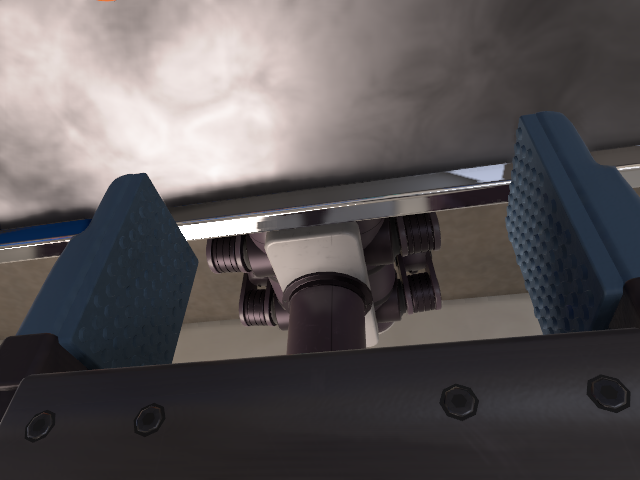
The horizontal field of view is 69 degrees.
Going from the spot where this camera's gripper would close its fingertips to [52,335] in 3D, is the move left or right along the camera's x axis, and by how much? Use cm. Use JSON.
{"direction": "left", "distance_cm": 5.5}

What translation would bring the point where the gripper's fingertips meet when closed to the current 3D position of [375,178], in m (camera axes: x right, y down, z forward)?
(0.049, -0.047, 0.312)

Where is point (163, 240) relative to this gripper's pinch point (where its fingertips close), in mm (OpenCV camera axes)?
(-47, 12, -2)

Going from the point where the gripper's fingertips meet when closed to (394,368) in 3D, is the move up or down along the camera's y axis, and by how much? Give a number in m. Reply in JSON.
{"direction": "down", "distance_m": 0.029}

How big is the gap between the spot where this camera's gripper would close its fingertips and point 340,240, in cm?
75.0

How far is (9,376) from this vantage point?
0.084m

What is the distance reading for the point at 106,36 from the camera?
0.350 meters

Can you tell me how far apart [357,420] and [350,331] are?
33.21 inches

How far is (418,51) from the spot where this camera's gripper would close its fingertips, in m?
0.266

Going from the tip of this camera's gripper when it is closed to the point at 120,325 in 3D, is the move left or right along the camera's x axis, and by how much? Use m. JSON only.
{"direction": "left", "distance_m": 0.049}

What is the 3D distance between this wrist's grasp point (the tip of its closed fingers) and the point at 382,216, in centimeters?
31.2

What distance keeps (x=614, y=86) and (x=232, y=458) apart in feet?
1.380

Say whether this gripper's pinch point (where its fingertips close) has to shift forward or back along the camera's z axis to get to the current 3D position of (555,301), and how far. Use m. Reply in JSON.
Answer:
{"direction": "back", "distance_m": 0.032}

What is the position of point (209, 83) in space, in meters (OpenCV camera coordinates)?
(-0.089, -0.126, 0.376)

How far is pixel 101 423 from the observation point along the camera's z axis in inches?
2.68

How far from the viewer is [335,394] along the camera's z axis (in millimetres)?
64

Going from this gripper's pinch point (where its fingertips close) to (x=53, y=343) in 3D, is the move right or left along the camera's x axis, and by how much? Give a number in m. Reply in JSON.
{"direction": "left", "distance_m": 0.055}

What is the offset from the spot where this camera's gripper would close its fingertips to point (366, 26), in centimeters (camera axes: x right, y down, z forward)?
(3.0, -14.4, 20.8)

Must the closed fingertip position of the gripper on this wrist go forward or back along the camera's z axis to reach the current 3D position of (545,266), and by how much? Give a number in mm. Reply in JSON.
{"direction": "back", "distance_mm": 30}
